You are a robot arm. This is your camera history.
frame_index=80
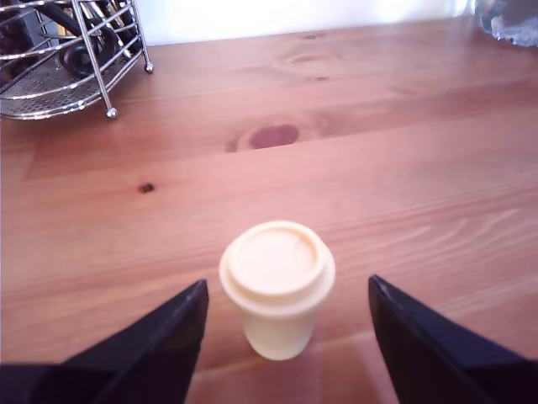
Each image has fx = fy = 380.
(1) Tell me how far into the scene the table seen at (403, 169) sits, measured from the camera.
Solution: About 22.5 centimetres from the camera.
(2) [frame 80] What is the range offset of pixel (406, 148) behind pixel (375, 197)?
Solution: Depth difference is 3.7 centimetres.
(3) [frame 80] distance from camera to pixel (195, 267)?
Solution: Somewhere near 17.0 centimetres.
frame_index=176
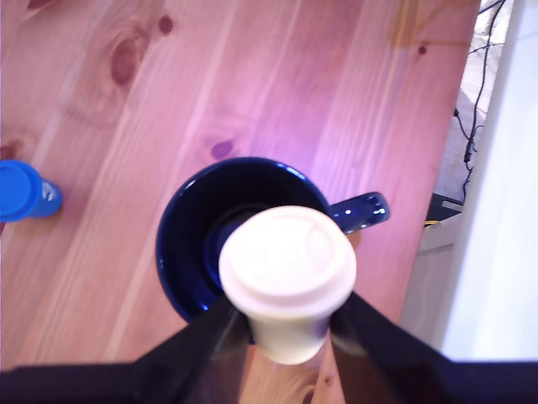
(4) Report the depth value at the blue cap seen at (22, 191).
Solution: It's roughly 22.1 centimetres from the lens.
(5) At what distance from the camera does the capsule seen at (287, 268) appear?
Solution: Around 9.6 centimetres.
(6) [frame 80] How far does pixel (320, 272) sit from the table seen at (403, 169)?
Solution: Just about 13.6 centimetres.
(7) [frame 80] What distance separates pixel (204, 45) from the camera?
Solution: Roughly 40.7 centimetres.
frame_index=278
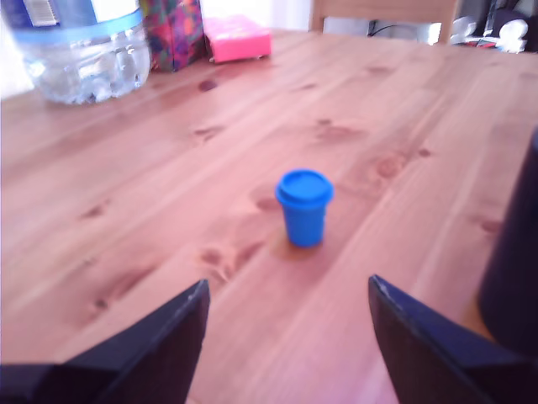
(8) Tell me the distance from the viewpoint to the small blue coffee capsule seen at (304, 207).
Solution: 22.4 centimetres, roughly.
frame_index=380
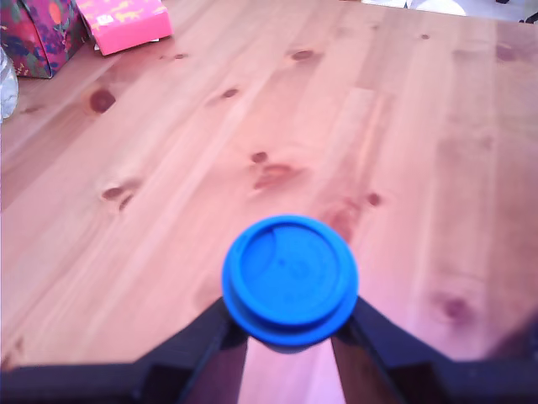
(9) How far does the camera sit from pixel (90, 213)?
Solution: 31.1 centimetres, roughly.
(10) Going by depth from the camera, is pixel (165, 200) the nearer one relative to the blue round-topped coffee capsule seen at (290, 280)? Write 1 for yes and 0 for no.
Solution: 0
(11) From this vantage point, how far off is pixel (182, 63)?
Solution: It's roughly 44.6 centimetres from the lens.
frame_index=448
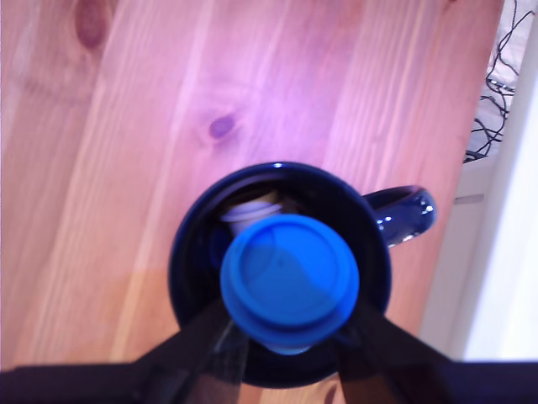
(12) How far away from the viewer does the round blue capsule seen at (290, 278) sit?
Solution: Close to 9.7 centimetres.
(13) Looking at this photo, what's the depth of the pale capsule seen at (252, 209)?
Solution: Roughly 18.6 centimetres.
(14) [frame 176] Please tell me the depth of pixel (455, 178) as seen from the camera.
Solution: It's 95.2 centimetres away.
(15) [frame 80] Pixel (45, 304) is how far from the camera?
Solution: It's about 15.8 centimetres away.
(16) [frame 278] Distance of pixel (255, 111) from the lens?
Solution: Pixel (255, 111) sits about 43.2 centimetres away.
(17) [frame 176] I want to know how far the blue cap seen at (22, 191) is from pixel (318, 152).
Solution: approx 18.7 centimetres
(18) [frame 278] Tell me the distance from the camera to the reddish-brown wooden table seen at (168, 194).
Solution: That's 30.8 centimetres.
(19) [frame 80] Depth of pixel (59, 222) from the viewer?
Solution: It's roughly 19.6 centimetres from the lens.
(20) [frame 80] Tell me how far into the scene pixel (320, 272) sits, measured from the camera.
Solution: Somewhere near 11.3 centimetres.
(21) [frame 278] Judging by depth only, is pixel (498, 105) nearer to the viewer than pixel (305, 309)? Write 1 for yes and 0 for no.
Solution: 0
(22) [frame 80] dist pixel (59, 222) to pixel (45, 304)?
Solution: It's about 5.2 centimetres.
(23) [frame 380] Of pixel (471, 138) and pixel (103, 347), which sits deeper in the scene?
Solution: I think pixel (471, 138).
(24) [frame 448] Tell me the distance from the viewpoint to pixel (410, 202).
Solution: Its depth is about 15.7 centimetres.
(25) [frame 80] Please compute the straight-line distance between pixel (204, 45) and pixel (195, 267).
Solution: approx 31.1 centimetres
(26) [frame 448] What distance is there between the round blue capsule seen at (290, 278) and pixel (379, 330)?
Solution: Roughly 2.4 centimetres.
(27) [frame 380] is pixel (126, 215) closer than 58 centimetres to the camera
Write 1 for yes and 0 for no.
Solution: 1
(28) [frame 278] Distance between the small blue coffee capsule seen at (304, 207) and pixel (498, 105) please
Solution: About 30.5 centimetres apart.
